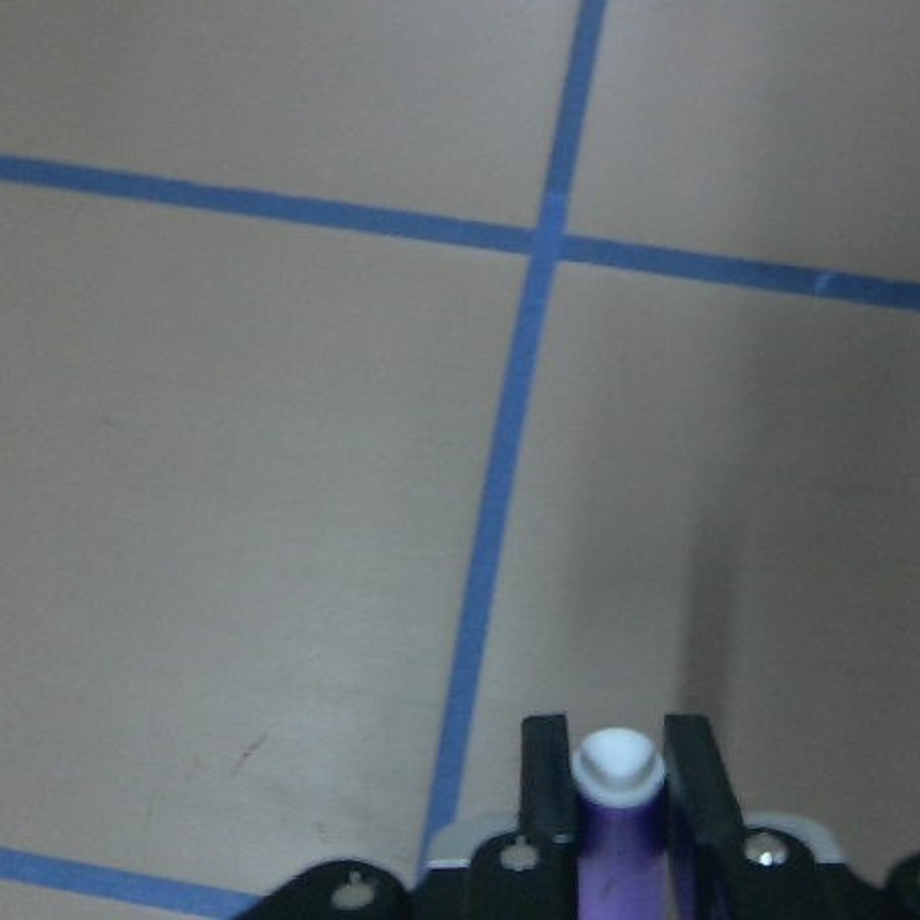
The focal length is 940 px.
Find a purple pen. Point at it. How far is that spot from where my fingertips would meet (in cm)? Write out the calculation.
Where the fingertips would meet: pixel (614, 774), depth: about 16.0 cm
Purple pen: pixel (614, 762), depth: about 13.9 cm
Ahead = object depth - fingertip depth = 13.9 - 16.0 = -2.1 cm
Right of the fingertips: about -0.2 cm
Down from the fingertips: about -0.9 cm
Total distance = sqrt(ahead^2 + right^2 + down^2) = sqrt((-2.1)^2 + (-0.2)^2 + (-0.9)^2) = 2.3 cm
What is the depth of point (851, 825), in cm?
31.5
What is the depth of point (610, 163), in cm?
34.4
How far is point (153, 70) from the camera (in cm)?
35.5
